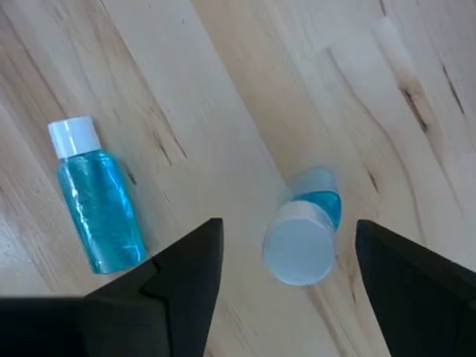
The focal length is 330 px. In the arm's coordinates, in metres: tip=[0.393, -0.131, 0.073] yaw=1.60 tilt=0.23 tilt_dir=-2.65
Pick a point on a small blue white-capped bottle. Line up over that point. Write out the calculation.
Small blue white-capped bottle: at (301, 239)
Spot straight below the gripper: (290, 232)
Gap right in the picture ≈ 0.003 m
Gap up in the picture ≈ 0.001 m
Picture right, in the arm's axes = (cos(yaw), sin(yaw)) = (cos(1.60), sin(1.60)) = (-0.029, 1.000)
Picture up, in the arm's axes = (-sin(yaw), cos(yaw)) = (-1.000, -0.029)
Move = gap right × picture right + gap up × picture up = 0.003 × (-0.029, 1.000) + 0.001 × (-1.000, -0.029) = (-0.001, 0.003) m
Target = tip + move = (0.393, -0.131) + (-0.001, 0.003) = (0.392, -0.128) m
Distance to move = √((-0.001)² + 0.003²) = 0.003 m
Already lined up (within 0.02 m)? 0.003 < 0.02, so yes
